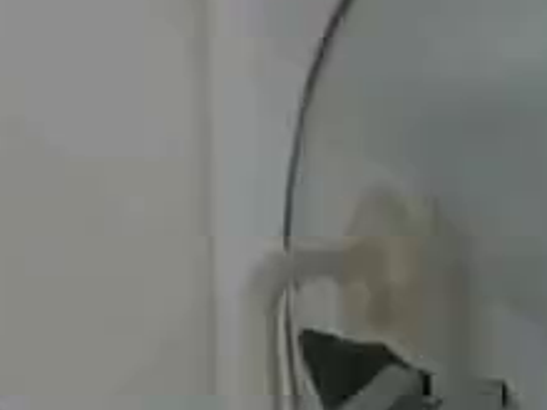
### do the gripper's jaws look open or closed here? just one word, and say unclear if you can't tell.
unclear

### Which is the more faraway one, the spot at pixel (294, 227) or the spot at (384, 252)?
the spot at pixel (294, 227)

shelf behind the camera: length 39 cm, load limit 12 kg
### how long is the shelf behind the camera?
39 cm long

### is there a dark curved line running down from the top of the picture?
yes, a thin dark curve comes down from the top edge.

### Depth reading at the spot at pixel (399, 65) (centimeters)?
29.3 centimeters.

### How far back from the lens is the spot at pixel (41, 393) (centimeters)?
The depth is 51.7 centimeters.

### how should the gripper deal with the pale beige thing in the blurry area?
approach slowly and grip gently

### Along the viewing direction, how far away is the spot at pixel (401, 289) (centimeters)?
Looks like 31.2 centimeters.

